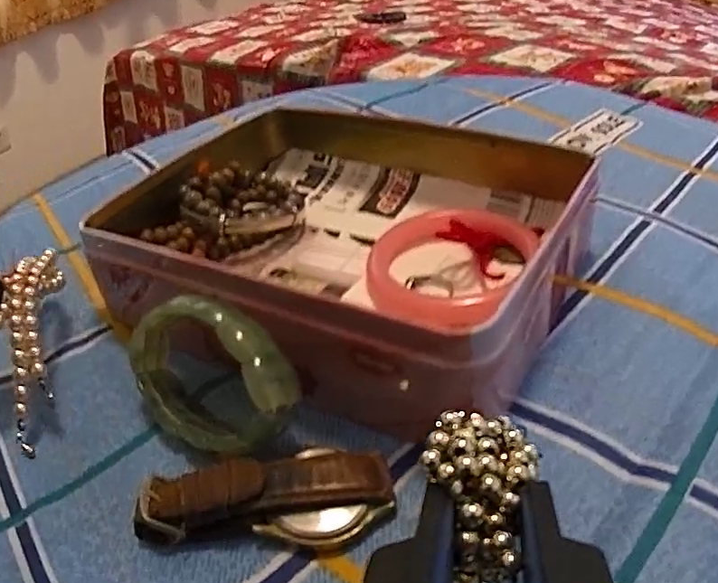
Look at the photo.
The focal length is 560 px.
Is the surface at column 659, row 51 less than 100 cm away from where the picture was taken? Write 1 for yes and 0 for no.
1

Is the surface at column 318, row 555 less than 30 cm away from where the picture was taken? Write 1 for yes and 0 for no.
1

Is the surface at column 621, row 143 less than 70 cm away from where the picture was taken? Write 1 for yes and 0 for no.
1

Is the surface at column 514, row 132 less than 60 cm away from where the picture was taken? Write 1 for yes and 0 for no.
1

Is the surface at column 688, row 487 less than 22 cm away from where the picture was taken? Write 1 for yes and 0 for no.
1

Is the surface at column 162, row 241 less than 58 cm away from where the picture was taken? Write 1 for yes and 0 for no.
1

